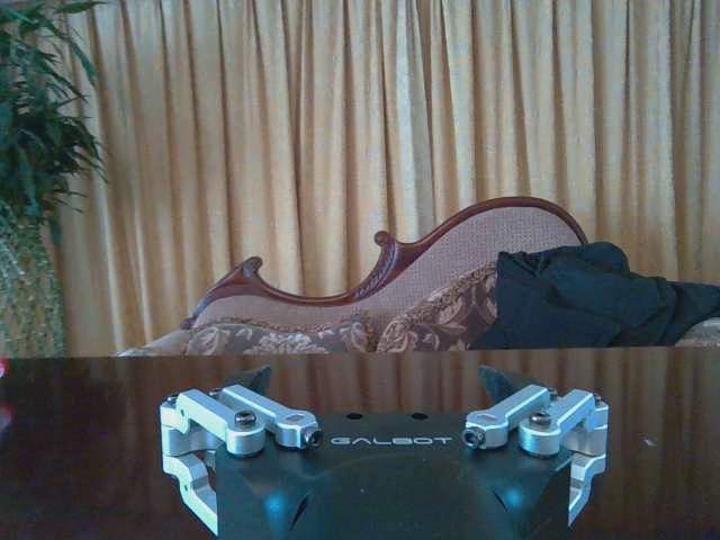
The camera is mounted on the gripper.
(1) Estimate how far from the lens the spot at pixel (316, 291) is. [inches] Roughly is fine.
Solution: Around 95 in.
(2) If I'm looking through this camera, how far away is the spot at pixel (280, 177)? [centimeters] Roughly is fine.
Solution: 235 cm, roughly.
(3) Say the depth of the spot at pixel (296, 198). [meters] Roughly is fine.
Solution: It's roughly 2.34 m from the lens.
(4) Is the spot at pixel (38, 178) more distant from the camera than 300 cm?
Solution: Nope.
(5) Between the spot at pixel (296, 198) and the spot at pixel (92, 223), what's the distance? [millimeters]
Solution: About 1215 mm.
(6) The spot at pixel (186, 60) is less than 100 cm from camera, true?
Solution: Nope.
